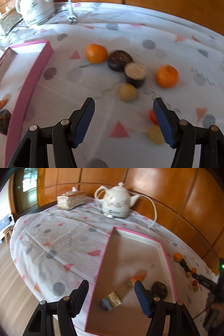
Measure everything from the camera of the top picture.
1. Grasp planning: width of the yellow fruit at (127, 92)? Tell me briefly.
roughly 0.028 m
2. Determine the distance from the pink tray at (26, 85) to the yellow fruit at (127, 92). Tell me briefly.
Roughly 0.172 m.
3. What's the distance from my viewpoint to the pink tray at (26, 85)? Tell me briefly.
Estimated at 0.142 m.
